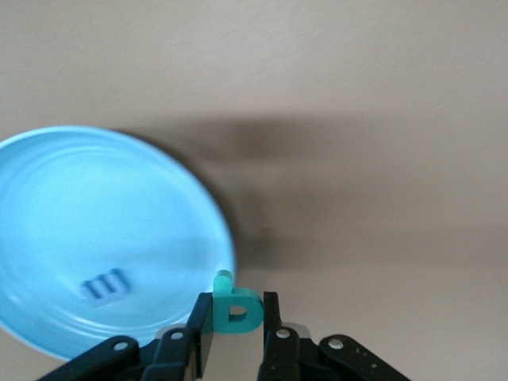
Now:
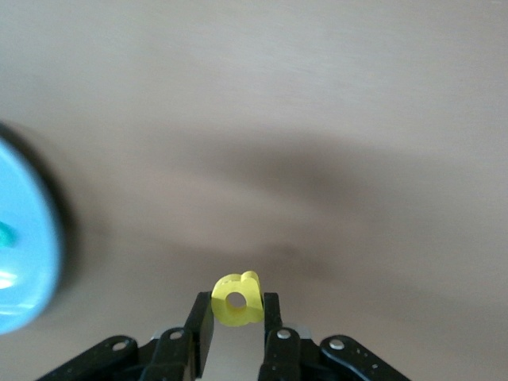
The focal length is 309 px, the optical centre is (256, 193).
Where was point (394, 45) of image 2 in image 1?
out of view
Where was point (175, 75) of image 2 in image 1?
[322, 20]
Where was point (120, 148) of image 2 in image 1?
[269, 120]
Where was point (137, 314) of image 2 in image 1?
[308, 294]
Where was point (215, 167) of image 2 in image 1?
[378, 110]
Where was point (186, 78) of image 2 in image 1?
[336, 20]
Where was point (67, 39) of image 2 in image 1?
[189, 11]
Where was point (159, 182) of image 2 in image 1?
[317, 145]
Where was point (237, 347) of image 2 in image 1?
[418, 292]
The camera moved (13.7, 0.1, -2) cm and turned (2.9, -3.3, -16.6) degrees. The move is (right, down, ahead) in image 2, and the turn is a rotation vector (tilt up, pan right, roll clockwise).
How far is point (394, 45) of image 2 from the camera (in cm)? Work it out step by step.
Same point in image 1: out of view, so can't triangulate
Estimated depth ≈ 18.9 cm
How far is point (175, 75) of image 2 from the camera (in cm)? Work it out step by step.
Same point in image 1: (322, 20)
Lens distortion: small
With the camera's turn undone = (322, 20) rotated by (-2.9, 3.3, 16.6) degrees = (383, 65)
Disparity in x = 383 − 175 = 208 px
Pixels from centre = 383 − 256 = 127 px
Depth = (focal length × move right − pixels from centre × move ahead) ÷ disparity = (309 × 13.7 − 127 × (-2)) ÷ 208 = (4233.3 − (-254)) ÷ 208 = 4487.3 ÷ 208 = 21.6 cm
